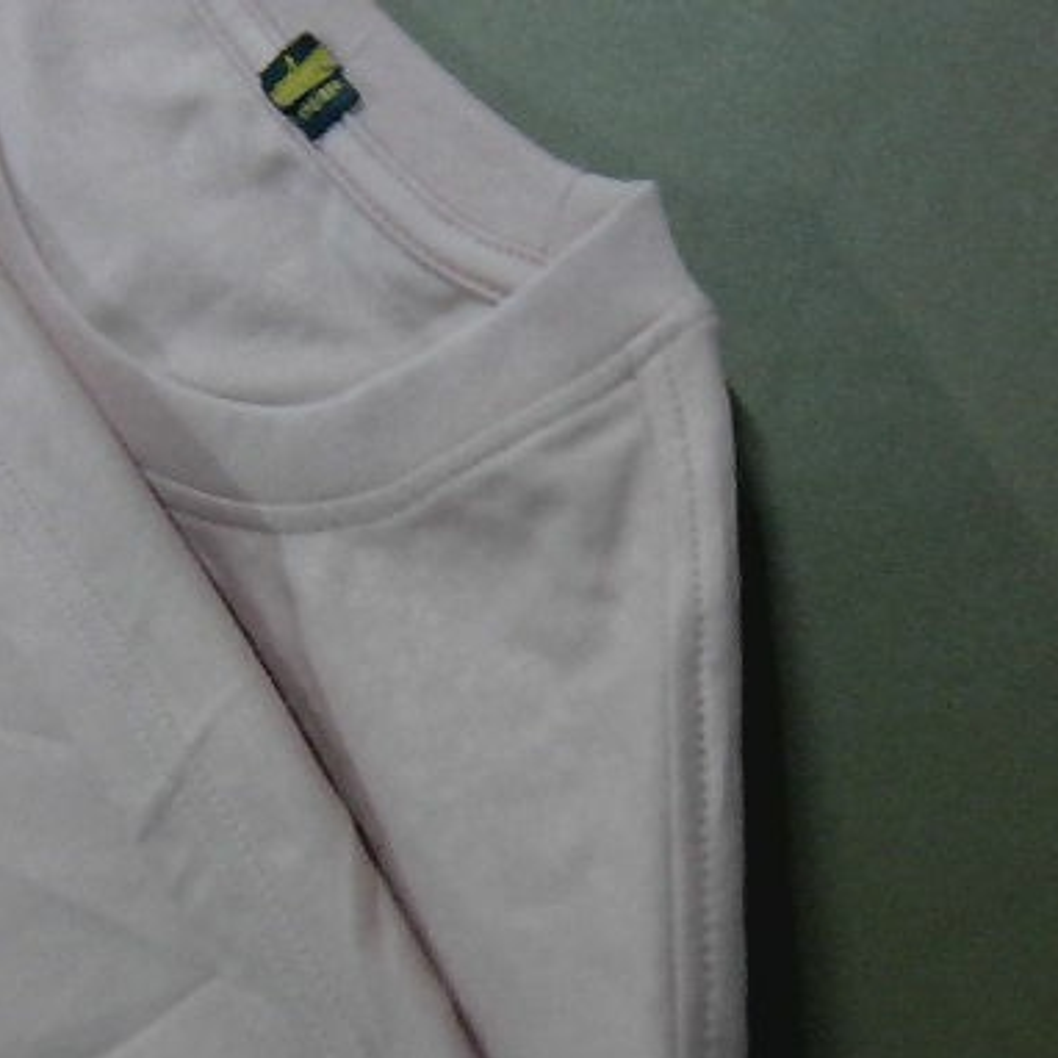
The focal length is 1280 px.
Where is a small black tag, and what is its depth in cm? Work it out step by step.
Location: (308, 84)
Edges: (285, 112), (336, 61)
Size in pixels = sqrt((336 - 285)**2 + (112 - 61)**2) = 72 px
Real size ~ 1.2 cm
Depth = focal length * real size / size in pixels = 1280 * 1.2 / 72 = 21.3 cm
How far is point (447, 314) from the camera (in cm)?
20.9
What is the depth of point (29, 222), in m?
0.234
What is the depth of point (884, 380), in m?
0.192
